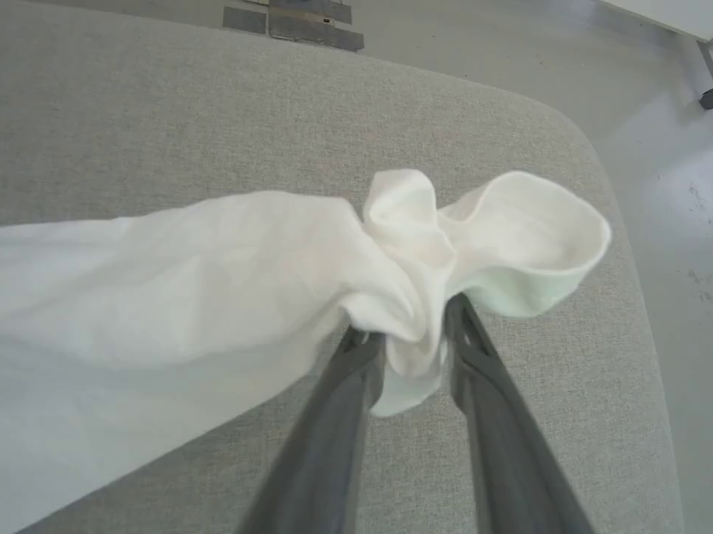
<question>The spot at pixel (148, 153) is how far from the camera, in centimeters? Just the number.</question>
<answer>20.7</answer>
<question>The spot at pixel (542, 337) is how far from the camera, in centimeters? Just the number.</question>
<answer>23.6</answer>
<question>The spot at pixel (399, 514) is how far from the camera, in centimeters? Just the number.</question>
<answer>18.0</answer>
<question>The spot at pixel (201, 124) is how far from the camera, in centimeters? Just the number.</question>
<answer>22.2</answer>
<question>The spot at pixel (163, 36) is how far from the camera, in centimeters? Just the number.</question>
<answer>24.2</answer>
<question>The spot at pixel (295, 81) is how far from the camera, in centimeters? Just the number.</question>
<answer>25.3</answer>
